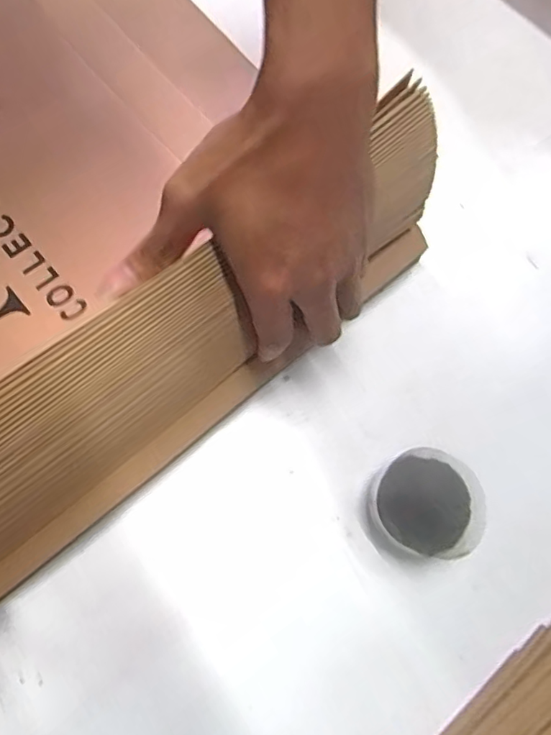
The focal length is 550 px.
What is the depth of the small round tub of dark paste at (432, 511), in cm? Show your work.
Edges: (364, 504), (485, 504)
True size ≈ 7.4 cm
Size in the image = 485 − 364 = 121 px
Depth = focal length × true size ÷ size in the image = 550 × 7.4 ÷ 121 = 33.6 cm
